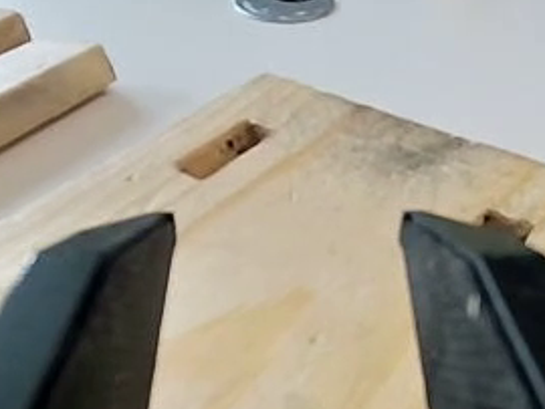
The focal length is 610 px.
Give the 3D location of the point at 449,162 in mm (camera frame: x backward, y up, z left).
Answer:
(-186, 13, -53)

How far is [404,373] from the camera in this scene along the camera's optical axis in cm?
12.4

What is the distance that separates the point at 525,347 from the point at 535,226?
0.107 metres

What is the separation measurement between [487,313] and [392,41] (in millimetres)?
267

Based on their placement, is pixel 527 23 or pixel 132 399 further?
pixel 527 23

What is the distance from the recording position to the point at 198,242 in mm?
157

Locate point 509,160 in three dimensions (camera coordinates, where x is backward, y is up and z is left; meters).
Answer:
(-0.186, 0.013, -0.072)

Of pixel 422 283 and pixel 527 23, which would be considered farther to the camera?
pixel 527 23

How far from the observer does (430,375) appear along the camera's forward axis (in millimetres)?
92

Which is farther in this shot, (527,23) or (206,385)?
(527,23)

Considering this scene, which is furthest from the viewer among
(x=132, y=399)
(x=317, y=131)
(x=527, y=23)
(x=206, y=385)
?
(x=527, y=23)

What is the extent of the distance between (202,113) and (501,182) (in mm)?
100

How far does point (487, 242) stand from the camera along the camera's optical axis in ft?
0.271

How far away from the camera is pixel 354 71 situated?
0.948 feet

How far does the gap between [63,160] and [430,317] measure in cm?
17.1

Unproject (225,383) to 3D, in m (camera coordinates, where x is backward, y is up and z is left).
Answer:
(-0.122, -0.036, 0.010)

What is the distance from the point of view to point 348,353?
0.422 feet

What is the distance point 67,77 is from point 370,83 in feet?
0.429

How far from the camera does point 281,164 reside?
0.186m

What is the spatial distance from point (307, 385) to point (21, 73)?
0.603 feet

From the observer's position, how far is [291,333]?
133mm

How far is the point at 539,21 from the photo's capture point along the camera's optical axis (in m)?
0.342

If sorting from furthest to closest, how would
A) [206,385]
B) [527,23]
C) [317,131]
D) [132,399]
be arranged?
[527,23]
[317,131]
[206,385]
[132,399]
